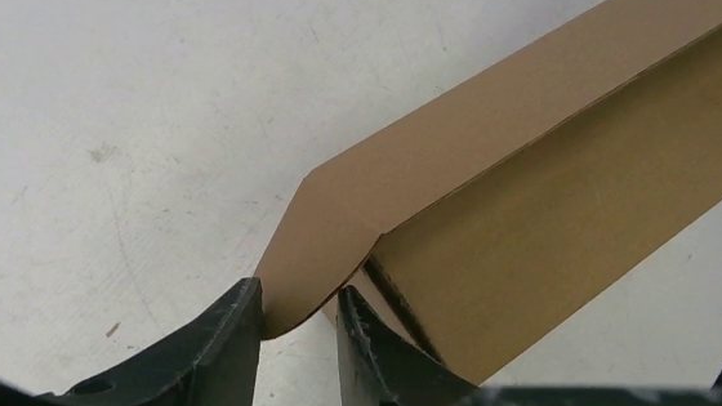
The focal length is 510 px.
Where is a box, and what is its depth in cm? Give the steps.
Pixel: (502, 204)
Endpoints: (468, 81), (593, 296)
Apparent size = √((593 - 468)² + (296 - 81)²) = 249 px
Real size ≈ 8.3 cm
Distance = focal length · real size / apparent size = 510 · 8.3 / 249 = 17.0 cm
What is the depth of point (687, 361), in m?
0.342
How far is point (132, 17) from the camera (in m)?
0.396
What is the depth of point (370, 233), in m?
0.127
